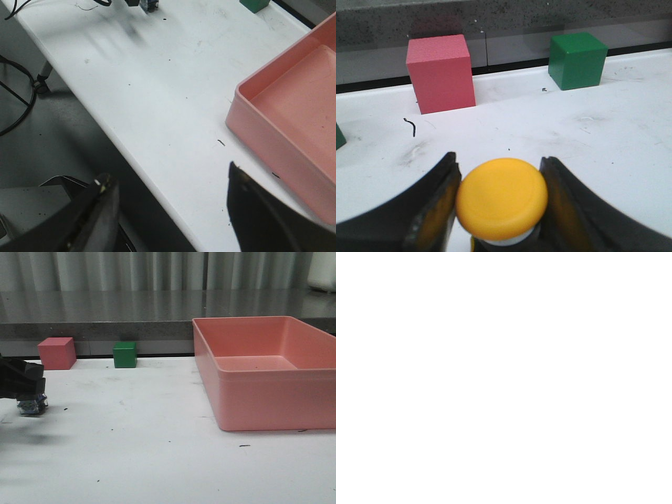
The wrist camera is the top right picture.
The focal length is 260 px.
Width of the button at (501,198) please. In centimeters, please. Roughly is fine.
It measures about 3 centimeters.
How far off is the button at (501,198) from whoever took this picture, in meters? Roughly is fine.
Depth: 0.10 meters.
